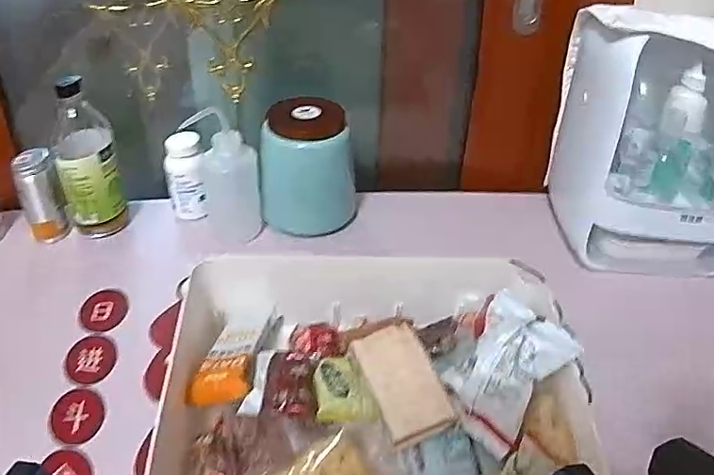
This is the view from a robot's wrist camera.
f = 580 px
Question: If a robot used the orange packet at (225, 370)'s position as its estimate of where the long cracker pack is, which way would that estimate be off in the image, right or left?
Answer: left

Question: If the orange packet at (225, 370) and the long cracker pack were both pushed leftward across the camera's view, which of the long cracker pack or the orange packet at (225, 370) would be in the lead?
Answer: the orange packet

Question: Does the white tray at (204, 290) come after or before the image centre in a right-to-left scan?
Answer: after

